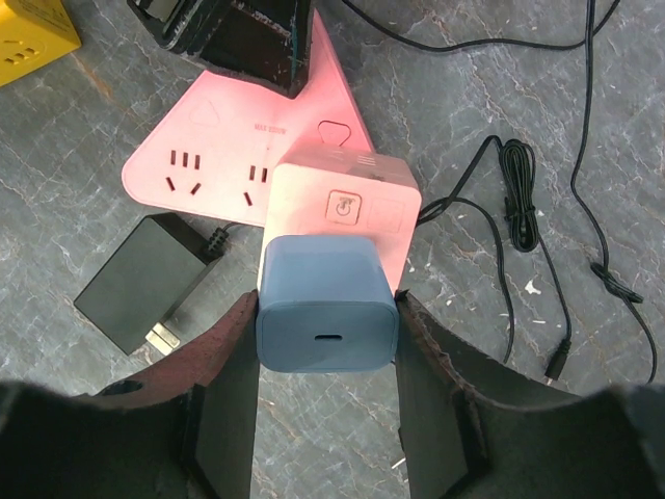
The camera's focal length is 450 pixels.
Work out which of point (258, 303) and point (189, 310) is closer to the camera.
Answer:
point (258, 303)
Tell me the distance from the viewpoint to point (214, 201). (Unit: centimeters)
Answer:
23.8 cm
Checking: how far is point (144, 52) from my camera right now (centimeters)?
Answer:
25.6 cm
What's the depth to point (369, 222) (centimeters)?
Answer:
17.8 cm
Which sits closer to the camera, point (349, 309) or point (201, 308), in this frame?
Answer:
point (349, 309)
